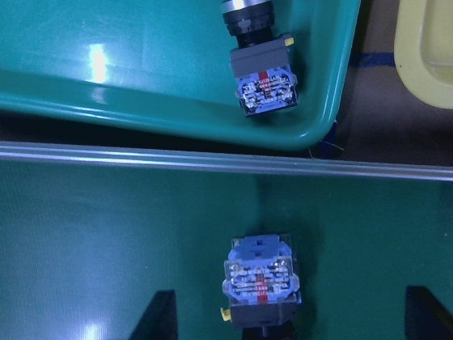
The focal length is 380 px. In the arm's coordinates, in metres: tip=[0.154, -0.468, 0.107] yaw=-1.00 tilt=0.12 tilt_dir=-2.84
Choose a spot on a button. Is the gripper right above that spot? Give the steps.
Button: pixel (262, 278)
Spot straight below the gripper: (286, 270)
Gap right in the picture ~ -0.012 m
Gap up in the picture ~ -0.003 m
Picture right, in the arm's axes = (cos(yaw), sin(yaw)) = (cos(-1.00), sin(-1.00)) = (0.540, -0.841)
Picture up, in the arm's axes = (-sin(yaw), cos(yaw)) = (0.841, 0.540)
Move = gap right * picture right + gap up * picture up = -0.012 * (0.540, -0.841) + (-0.003) * (0.841, 0.540) = (-0.009, 0.008) m
New position = tip + move = (0.154, -0.468) + (-0.009, 0.008) = (0.145, -0.460) m
Length of the move = sqrt((-0.009)**2 + 0.008**2) = 0.012 m
Lined up (within 0.02 m)? 0.012 < 0.02, so yes
